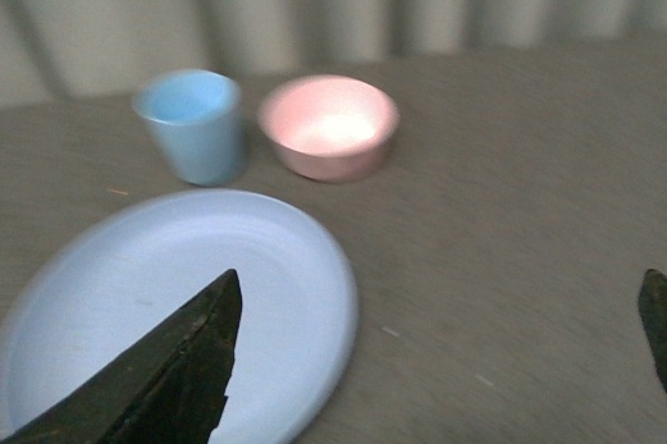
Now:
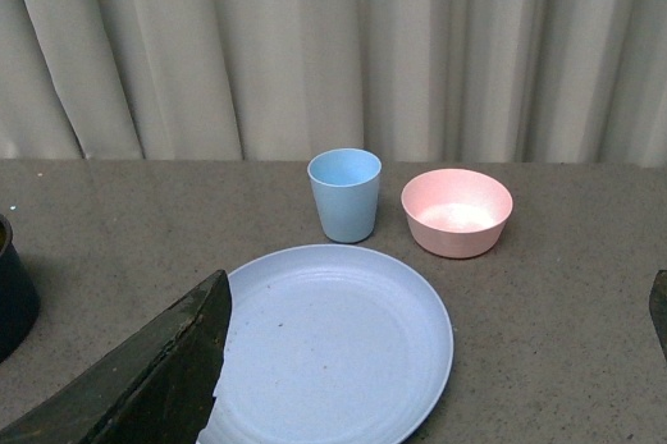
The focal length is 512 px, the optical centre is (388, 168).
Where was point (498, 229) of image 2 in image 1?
[382, 143]
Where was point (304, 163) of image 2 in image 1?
[138, 94]
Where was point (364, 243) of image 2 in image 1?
[230, 183]
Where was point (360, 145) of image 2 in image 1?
[206, 62]
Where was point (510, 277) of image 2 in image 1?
[399, 191]
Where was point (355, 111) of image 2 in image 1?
[193, 23]
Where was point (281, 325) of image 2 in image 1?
[145, 302]
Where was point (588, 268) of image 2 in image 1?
[476, 166]
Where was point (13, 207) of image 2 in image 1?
out of view
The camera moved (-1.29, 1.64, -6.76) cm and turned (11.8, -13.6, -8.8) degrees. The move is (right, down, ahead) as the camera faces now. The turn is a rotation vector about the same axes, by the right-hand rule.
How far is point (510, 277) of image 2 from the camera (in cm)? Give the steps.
Same point in image 1: (399, 191)
Lens distortion: small
Without the rotation = (399, 191) rotated by (-11.8, 13.6, 8.8) degrees = (513, 313)
Disparity in y = 313 - 277 = 36 px
Pixels from centre = 313 - 168 = 145 px
Depth = (focal length * move down - pixels from centre * move ahead) / disparity = (512 * 1.64 - 145 * (-6.76)) / 36 = (839.68 - (-980.2)) / 36 = 1819.88 / 36 = 50.6 cm
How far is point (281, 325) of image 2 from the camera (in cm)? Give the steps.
Same point in image 1: (145, 302)
Lens distortion: small
Without the rotation = (145, 302) rotated by (-11.8, 13.6, 8.8) degrees = (245, 375)
Disparity in y = 375 - 325 = 50 px
Pixels from centre = 375 - 168 = 207 px
Depth = (focal length * move down - pixels from centre * move ahead) / disparity = (512 * 1.64 - 207 * (-6.76)) / 50 = (839.68 - (-1399.32)) / 50 = 2239 / 50 = 44.8 cm
